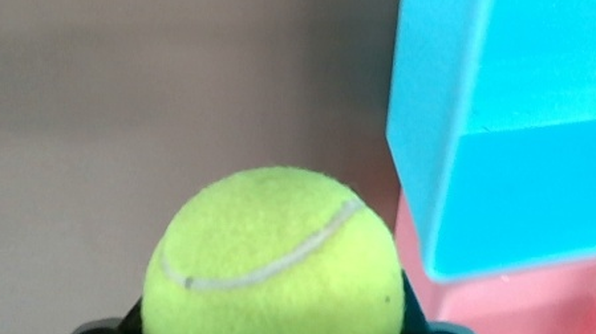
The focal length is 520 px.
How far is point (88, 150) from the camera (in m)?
0.281
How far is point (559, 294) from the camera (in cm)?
47.6
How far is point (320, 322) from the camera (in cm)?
11.5
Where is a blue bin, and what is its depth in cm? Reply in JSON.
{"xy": [564, 126], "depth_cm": 34.4}
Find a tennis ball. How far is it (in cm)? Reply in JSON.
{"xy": [272, 296], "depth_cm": 11.6}
